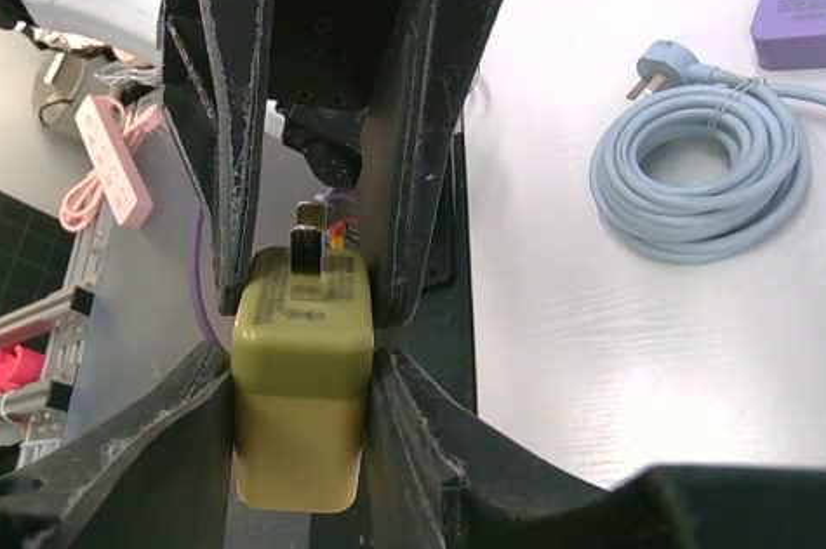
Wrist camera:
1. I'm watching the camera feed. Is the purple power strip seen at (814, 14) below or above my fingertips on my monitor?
In the photo, the purple power strip seen at (814, 14) is above the fingertips.
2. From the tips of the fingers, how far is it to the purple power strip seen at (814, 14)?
The gap between the jaw tips and the purple power strip seen at (814, 14) is about 39.1 cm.
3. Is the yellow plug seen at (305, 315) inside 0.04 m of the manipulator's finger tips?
Yes
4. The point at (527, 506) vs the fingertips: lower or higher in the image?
In the image, the point at (527, 506) appears lower than the fingertips.
